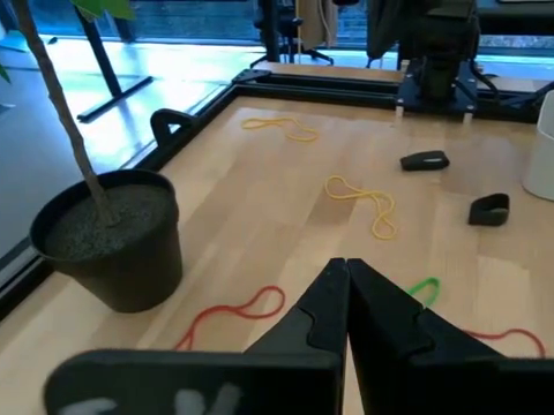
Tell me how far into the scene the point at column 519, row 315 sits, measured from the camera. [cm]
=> 31.4 cm.
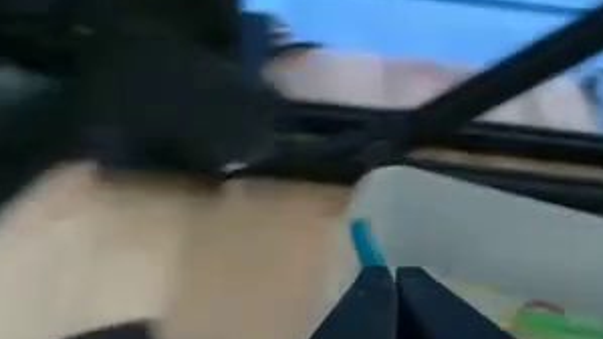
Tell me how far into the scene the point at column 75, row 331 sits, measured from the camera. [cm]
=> 37.5 cm.
